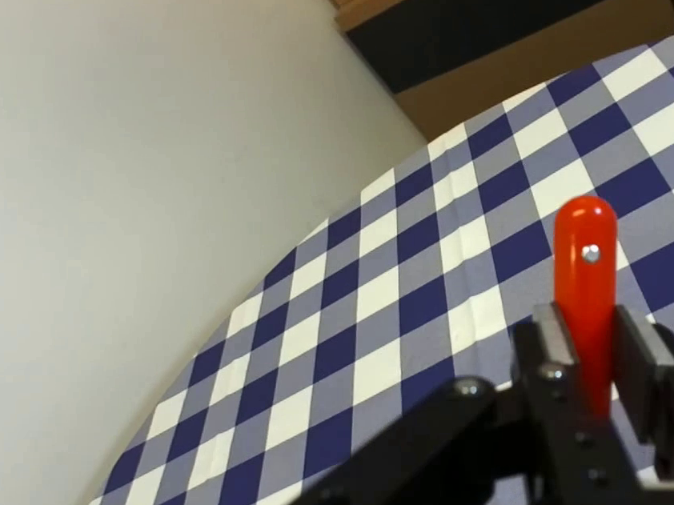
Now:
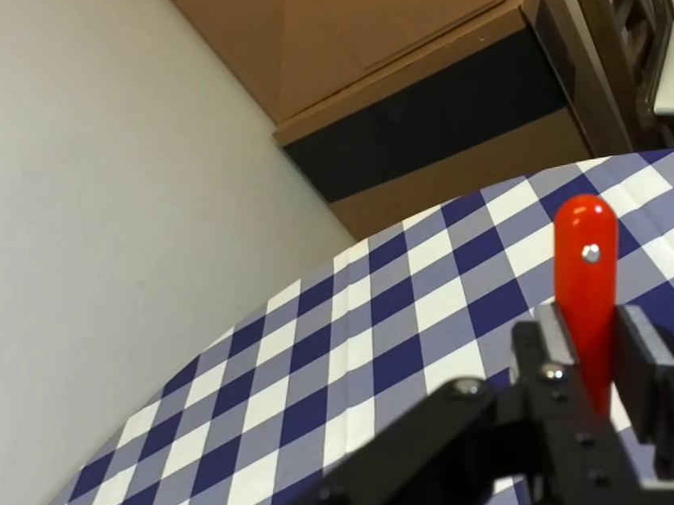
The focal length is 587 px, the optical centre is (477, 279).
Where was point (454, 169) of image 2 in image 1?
[528, 51]
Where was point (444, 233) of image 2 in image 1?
[554, 112]
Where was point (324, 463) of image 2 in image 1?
[453, 351]
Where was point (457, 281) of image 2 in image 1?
[577, 163]
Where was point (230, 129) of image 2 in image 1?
[292, 13]
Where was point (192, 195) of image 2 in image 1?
[262, 86]
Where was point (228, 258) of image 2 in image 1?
[302, 152]
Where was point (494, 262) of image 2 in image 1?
[620, 141]
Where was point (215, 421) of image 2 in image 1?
[325, 311]
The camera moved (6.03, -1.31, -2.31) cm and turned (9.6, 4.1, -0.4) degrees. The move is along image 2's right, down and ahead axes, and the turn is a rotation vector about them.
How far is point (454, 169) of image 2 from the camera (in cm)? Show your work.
Match in image 1: (528, 51)
Lens distortion: small
Corrected for the turn = (528, 51) rotated by (-9.6, -4.1, 0.4) degrees = (486, 159)
Shift in x = 486 - 454 = 32 px
Pixels from centre = 486 - 477 = 9 px
Depth = (focal length · move right - pixels from centre · move ahead) / shift = (587 · 6.03 - 9 · (-2.31)) / 32 = (3539.61 - (-20.79)) / 32 = 3560.4 / 32 = 111.3 cm
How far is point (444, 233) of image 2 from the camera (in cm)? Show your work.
Match in image 1: (554, 112)
Lens distortion: small
Corrected for the turn = (554, 112) rotated by (-9.6, -4.1, 0.4) degrees = (511, 216)
Shift in x = 511 - 444 = 67 px
Pixels from centre = 511 - 477 = 34 px
Depth = (focal length · move right - pixels from centre · move ahead) / shift = (587 · 6.03 - 34 · (-2.31)) / 67 = (3539.61 - (-78.54)) / 67 = 3618.15 / 67 = 54.0 cm
